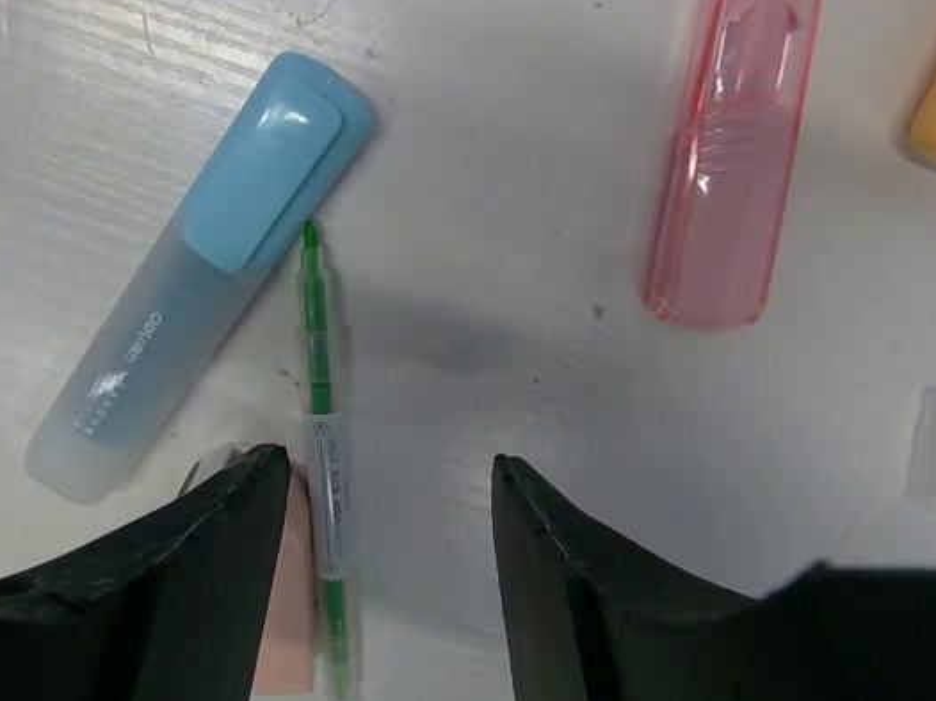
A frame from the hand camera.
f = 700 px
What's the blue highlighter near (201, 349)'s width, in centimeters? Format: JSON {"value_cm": 2.4}
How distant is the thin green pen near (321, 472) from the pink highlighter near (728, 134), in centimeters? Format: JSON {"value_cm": 12.1}
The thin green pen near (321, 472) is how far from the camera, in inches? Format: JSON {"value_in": 7.0}
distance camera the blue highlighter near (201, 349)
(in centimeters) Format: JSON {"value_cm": 16.2}
